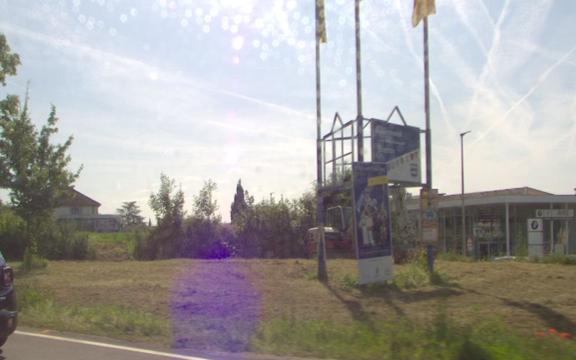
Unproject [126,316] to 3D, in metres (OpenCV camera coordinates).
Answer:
(-2.74, 2.21, 8.11)

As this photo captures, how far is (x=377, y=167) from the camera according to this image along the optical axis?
1375 centimetres

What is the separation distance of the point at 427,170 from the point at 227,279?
6697 millimetres

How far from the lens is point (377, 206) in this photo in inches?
534

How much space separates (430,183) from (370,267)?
12.6 ft

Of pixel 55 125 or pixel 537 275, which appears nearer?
pixel 537 275

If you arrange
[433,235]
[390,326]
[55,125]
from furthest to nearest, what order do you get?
[55,125] > [433,235] > [390,326]

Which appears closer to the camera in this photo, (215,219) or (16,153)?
(16,153)

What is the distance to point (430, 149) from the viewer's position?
1575 centimetres

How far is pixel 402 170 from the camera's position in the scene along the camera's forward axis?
14650mm

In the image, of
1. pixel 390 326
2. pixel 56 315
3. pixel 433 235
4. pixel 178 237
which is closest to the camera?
pixel 390 326

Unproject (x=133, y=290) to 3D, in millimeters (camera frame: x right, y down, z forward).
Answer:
(-3715, 2541, 11601)

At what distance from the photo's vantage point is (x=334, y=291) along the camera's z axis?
12.9 metres

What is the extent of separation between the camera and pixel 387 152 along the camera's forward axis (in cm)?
1424

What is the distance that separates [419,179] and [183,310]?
8292 millimetres

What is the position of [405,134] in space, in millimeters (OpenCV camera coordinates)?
(3234, -1177, 14908)

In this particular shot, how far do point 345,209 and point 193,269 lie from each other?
936cm

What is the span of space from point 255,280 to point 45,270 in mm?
8385

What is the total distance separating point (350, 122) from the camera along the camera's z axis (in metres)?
14.1

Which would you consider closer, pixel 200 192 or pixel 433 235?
pixel 433 235

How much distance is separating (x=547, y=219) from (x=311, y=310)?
175 feet

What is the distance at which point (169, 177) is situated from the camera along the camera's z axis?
97.4ft

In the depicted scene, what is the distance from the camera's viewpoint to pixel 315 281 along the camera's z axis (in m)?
15.8
